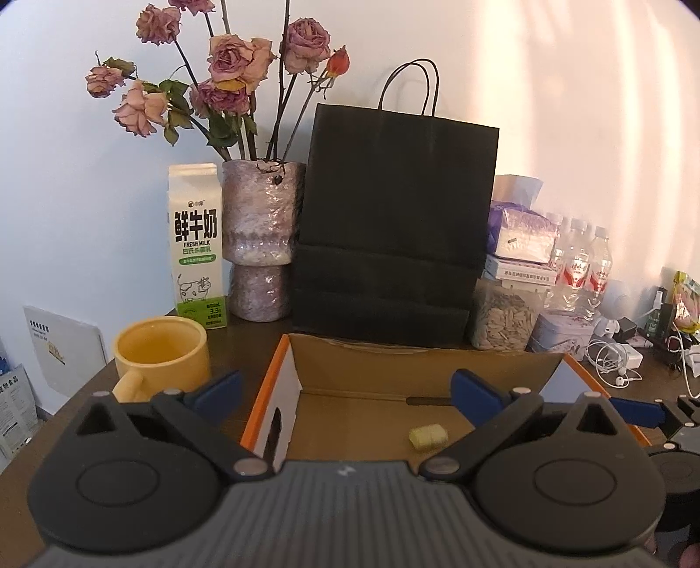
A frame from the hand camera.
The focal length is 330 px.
> So which is further, the surface at <537, 384> or the surface at <317, 120>? Format: JSON
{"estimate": "surface at <317, 120>"}
> Which one's further back, the surface at <288, 230> or the surface at <540, 389>? Format: JSON
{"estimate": "surface at <288, 230>"}
> How far back from the lens is the surface at <284, 199>, in inches? Format: JSON
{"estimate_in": 17.1}
